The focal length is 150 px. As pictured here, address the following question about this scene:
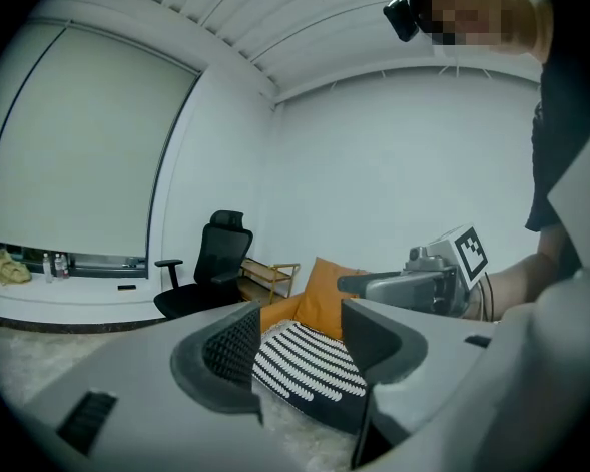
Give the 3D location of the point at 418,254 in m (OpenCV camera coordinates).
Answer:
(0.175, 0.028, 0.180)

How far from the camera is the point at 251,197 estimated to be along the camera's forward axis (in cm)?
162.4

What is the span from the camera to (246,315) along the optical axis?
0.08 m

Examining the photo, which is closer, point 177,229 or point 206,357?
point 206,357

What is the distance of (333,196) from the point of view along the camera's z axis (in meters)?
1.20

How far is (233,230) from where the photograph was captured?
1262 mm

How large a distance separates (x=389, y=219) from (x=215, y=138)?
5.458 ft

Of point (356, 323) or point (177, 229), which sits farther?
point (177, 229)

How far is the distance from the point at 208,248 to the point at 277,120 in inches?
66.92

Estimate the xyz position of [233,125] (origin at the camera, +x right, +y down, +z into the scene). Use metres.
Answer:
(-0.654, -1.150, 1.310)

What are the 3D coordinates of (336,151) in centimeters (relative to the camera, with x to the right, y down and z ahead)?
(36.5, -75.2, 121.1)

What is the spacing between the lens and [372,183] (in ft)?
3.37

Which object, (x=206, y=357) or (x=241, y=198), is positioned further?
(x=241, y=198)

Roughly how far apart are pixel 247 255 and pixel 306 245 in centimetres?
70.3

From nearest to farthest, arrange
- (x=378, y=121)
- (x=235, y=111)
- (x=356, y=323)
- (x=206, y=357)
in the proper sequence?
1. (x=206, y=357)
2. (x=356, y=323)
3. (x=378, y=121)
4. (x=235, y=111)

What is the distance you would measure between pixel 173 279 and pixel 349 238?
141.2 centimetres

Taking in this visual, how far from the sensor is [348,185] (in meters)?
1.14

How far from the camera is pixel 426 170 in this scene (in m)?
0.80

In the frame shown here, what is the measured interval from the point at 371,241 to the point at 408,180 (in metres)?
0.51

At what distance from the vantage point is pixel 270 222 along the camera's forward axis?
1583mm

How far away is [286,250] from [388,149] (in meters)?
1.23

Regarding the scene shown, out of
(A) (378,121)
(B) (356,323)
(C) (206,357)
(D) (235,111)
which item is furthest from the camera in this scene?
(D) (235,111)

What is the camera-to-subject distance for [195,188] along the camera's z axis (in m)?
1.17
